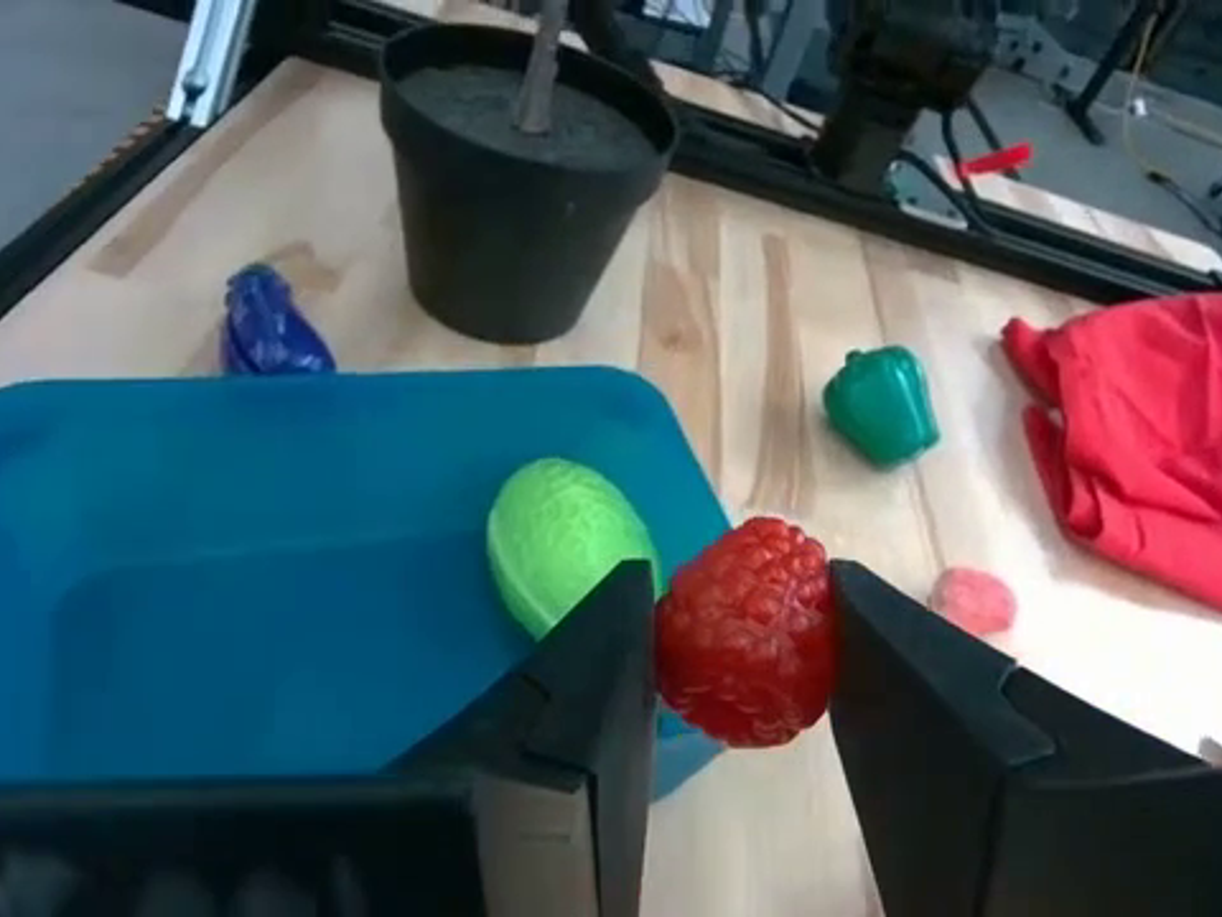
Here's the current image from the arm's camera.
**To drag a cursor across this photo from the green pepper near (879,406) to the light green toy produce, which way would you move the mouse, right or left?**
Left

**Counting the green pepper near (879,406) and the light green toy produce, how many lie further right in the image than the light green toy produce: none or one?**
One

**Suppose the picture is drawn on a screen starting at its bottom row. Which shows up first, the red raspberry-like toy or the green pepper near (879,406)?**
The red raspberry-like toy

